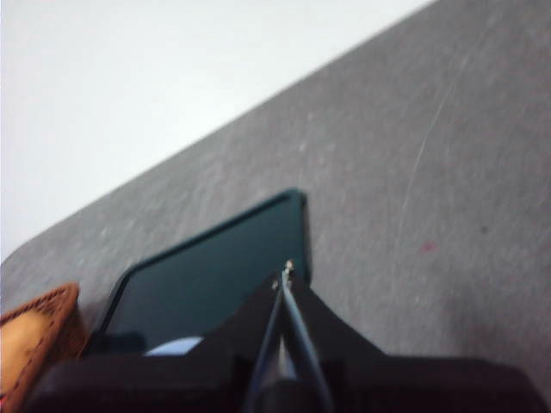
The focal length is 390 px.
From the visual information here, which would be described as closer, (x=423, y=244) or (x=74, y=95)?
(x=423, y=244)

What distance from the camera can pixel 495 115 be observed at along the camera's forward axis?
0.344 meters

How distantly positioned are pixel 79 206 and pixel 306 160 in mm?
652

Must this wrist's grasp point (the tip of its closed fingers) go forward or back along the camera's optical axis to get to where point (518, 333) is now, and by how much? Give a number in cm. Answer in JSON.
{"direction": "forward", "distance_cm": 8.4}

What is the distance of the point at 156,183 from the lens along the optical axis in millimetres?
737

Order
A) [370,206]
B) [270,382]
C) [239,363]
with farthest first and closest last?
[370,206] → [270,382] → [239,363]

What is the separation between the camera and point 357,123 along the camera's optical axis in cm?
47.6

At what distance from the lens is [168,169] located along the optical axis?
2.517ft

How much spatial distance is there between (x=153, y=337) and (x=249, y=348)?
317 millimetres

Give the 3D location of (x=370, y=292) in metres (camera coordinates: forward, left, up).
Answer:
(0.279, -0.063, -0.062)

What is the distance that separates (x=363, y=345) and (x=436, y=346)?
6.58 inches

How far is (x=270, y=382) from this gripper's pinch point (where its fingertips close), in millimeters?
28

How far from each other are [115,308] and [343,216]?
286 millimetres

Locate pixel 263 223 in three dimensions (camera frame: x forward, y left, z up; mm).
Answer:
(410, 21, -19)

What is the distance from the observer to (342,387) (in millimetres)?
60

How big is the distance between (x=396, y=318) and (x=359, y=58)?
19.87 inches

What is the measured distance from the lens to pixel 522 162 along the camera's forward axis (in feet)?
0.948

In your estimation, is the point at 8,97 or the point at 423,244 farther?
the point at 8,97

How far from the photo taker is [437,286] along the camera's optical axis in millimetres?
253

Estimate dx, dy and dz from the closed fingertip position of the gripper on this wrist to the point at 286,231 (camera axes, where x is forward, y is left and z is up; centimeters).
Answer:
(25.3, -0.3, 0.4)

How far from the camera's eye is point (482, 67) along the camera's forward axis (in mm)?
412

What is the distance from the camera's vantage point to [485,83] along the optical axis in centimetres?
38.8

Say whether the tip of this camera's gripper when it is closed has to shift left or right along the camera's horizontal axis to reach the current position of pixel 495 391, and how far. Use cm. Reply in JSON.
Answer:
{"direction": "right", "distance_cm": 2.8}

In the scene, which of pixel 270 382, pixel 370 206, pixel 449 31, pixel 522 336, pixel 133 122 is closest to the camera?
pixel 270 382

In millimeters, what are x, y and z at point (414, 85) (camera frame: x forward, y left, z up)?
(467, -158, 144)

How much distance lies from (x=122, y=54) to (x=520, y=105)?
64.3cm

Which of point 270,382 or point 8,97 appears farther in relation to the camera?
point 8,97
